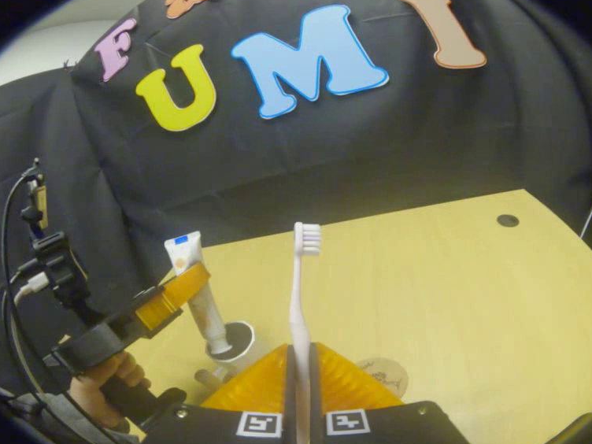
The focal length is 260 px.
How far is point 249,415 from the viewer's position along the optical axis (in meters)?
0.06

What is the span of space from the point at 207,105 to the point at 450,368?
92.1cm

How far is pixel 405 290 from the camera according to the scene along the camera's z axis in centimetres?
41.0

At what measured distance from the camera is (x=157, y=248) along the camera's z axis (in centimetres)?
105.4

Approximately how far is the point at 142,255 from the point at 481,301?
1248 millimetres

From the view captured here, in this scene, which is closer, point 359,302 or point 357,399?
point 357,399

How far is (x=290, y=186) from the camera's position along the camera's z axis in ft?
2.47

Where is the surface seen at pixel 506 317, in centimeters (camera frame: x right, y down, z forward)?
(32.1, 15.6, 25.8)

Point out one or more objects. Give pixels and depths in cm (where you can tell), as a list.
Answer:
- cup [233, 343]
- round coaster [384, 374]: 23.3 cm
- desk [466, 305]: 32.0 cm
- pink toothbrush [300, 334]

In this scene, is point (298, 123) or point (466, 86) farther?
point (298, 123)

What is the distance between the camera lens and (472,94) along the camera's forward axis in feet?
1.40

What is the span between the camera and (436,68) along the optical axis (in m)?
0.43

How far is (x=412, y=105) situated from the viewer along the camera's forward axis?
508 millimetres

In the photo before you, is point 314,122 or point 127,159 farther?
point 127,159

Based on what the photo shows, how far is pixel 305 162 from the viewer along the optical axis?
69.9 centimetres

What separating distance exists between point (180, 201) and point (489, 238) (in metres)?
0.99

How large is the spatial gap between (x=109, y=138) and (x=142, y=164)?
26.9 cm

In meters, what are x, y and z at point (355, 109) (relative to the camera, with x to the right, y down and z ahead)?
(0.146, -0.325, 0.569)
